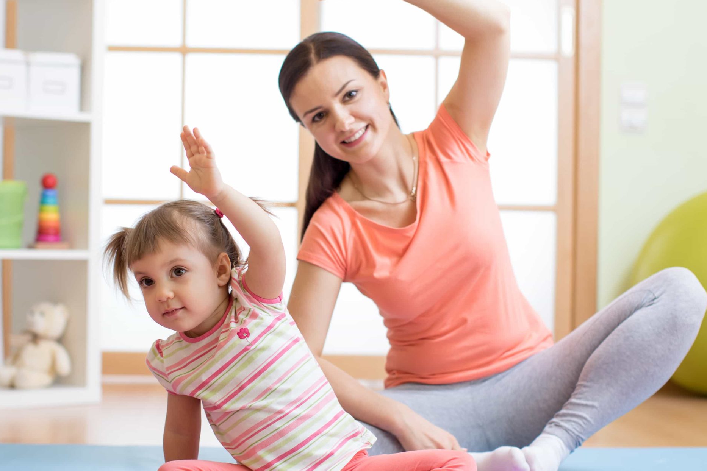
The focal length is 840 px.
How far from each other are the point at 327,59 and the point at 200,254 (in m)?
0.44

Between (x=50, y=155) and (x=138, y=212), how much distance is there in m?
0.39

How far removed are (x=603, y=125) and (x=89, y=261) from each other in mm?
1742

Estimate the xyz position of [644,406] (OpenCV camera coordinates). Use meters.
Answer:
(0.82, 0.48, 2.40)

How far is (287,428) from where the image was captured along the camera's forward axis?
1061mm

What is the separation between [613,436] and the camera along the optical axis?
1.88 m

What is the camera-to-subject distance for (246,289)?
108 cm

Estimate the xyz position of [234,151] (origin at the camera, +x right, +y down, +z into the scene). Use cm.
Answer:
(-42, -30, 296)

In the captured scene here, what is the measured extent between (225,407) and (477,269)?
20.9 inches

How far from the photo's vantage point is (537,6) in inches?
119

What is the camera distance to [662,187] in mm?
2878

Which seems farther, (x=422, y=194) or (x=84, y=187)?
(x=84, y=187)

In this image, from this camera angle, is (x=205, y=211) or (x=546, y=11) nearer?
(x=205, y=211)

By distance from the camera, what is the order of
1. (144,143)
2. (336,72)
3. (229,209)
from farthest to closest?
(144,143) > (336,72) > (229,209)

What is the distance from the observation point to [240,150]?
2.96 meters

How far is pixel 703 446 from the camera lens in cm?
176

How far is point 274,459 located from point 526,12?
2.34 m

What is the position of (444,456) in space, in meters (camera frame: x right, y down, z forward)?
(0.12, 0.28, 1.06)

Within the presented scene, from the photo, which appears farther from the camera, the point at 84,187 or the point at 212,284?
the point at 84,187

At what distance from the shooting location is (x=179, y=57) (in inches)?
116

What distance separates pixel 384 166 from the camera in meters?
1.43

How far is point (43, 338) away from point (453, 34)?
1726mm

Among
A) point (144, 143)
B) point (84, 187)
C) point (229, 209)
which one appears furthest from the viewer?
point (144, 143)
